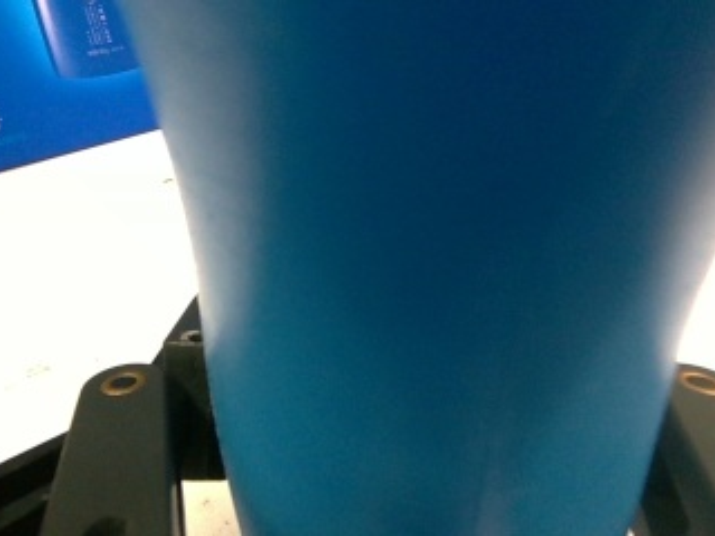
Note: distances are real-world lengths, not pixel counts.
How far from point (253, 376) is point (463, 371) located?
25mm

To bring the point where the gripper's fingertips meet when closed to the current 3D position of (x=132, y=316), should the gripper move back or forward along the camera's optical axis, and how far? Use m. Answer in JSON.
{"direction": "forward", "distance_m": 0.080}

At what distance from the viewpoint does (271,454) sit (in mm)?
62

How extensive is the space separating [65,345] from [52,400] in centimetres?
2.8

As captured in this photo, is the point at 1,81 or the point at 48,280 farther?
the point at 1,81

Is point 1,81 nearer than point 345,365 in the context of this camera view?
No

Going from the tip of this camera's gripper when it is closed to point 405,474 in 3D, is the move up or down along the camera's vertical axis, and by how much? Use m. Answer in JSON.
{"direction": "down", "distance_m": 0.017}

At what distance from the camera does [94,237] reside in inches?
9.39

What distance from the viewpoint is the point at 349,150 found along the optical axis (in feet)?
0.137

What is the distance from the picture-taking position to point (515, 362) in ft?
0.164

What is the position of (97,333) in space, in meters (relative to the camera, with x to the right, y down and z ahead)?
(-0.102, 0.026, 0.185)

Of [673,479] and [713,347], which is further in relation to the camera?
[713,347]

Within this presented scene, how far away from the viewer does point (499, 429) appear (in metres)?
0.054

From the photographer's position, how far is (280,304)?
0.051 meters

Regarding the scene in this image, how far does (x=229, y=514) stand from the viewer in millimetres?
130

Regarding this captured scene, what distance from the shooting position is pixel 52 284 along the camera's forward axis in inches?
8.23

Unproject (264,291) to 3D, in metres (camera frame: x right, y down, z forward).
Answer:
(-0.010, 0.003, 0.052)

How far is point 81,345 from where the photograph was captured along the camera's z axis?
0.181 metres

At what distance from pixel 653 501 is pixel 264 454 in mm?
53

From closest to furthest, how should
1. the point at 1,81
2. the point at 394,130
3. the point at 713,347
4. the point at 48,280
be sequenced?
1. the point at 394,130
2. the point at 713,347
3. the point at 48,280
4. the point at 1,81

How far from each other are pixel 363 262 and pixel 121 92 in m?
0.342

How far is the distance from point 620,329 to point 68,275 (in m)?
0.228

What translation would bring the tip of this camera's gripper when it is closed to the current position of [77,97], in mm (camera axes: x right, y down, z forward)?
(-187, -118, 194)

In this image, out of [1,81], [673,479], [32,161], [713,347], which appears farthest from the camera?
[32,161]

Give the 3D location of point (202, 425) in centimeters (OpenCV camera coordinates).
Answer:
(-2.5, 2.6, 7.8)

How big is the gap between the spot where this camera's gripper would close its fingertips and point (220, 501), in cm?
7.4

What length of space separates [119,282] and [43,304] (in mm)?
31
